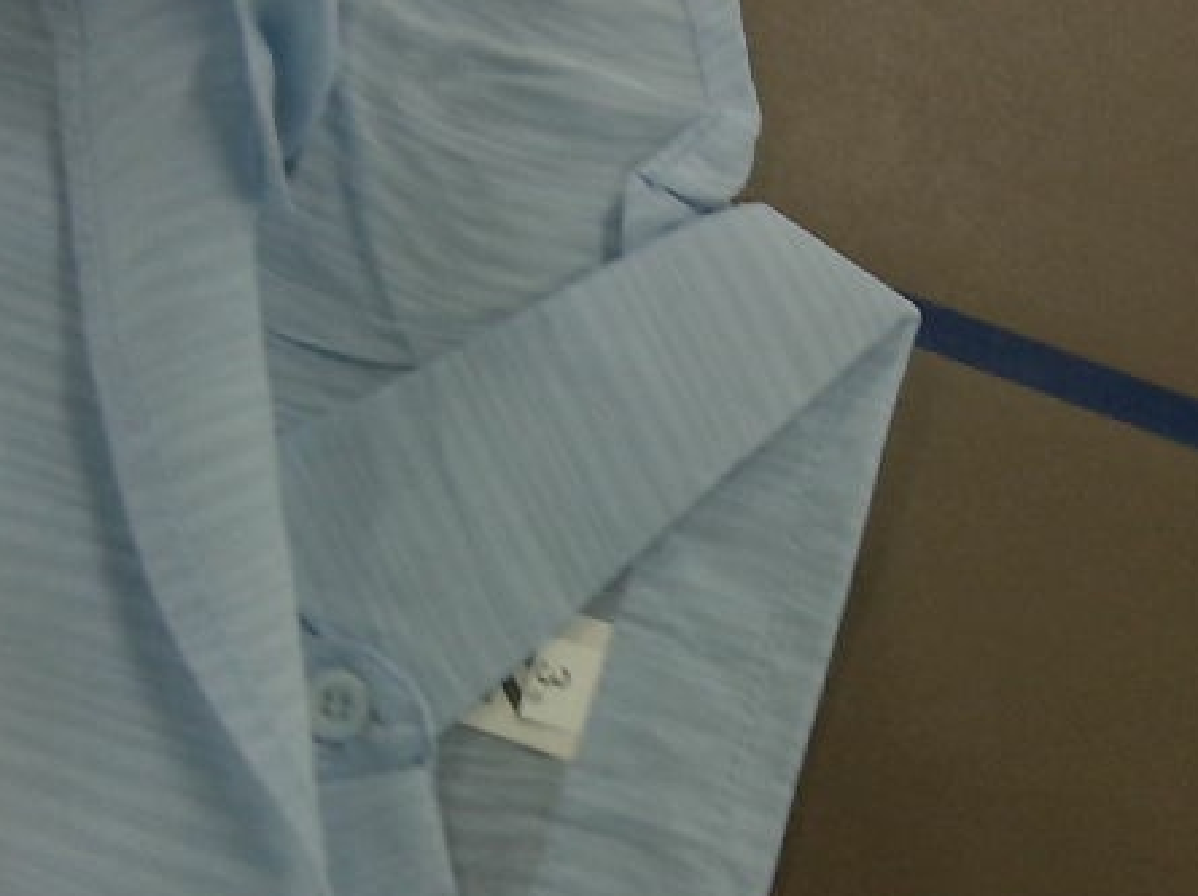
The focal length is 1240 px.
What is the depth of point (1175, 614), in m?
0.246
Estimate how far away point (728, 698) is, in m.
0.228
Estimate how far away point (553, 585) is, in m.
0.228
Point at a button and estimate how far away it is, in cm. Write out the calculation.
Pixel: (335, 690)
Opposite edges: (339, 668), (339, 741)
Size in pixels = 741 - 668 = 73 px
Physical size ≈ 1.3 cm
Distance from the camera = focal length * physical size / size in pixels = 1240 * 1.3 / 73 = 22.1 cm
